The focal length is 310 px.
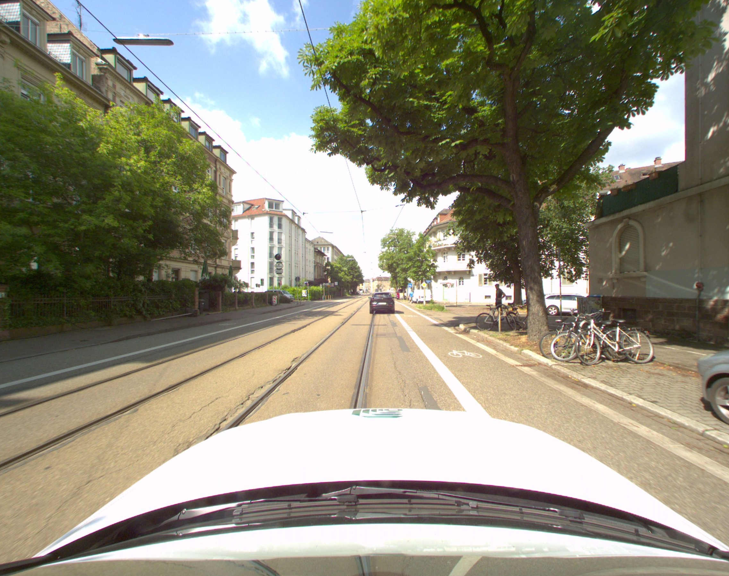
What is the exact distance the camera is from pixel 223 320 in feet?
58.4

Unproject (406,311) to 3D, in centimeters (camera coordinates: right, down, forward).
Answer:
(350, 190, 2520)

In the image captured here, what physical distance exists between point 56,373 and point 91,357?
1806 mm

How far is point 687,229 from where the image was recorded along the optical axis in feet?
28.0

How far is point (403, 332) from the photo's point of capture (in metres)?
11.7

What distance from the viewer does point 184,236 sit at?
1579cm

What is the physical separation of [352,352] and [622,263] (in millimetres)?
10436

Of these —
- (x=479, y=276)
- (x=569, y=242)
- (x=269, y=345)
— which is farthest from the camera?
(x=479, y=276)

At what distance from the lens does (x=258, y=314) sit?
23.5m

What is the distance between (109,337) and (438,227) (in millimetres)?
41189

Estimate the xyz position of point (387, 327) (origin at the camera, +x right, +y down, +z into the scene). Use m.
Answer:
(1.04, 1.71, 13.55)

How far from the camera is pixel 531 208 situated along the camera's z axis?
8660mm

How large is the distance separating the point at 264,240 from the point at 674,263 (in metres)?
54.8

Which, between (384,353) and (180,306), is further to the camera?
(180,306)

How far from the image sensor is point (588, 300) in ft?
38.8

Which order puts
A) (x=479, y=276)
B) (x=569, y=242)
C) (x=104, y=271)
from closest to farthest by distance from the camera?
(x=104, y=271), (x=569, y=242), (x=479, y=276)

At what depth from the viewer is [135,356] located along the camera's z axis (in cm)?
781

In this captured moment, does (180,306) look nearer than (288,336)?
No

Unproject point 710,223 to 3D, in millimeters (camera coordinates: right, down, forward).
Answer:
(9075, -1655, 7902)

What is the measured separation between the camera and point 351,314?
21402 millimetres

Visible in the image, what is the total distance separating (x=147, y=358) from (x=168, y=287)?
12.0 metres

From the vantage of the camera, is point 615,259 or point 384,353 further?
point 615,259

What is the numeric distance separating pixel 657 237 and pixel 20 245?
20.7 m
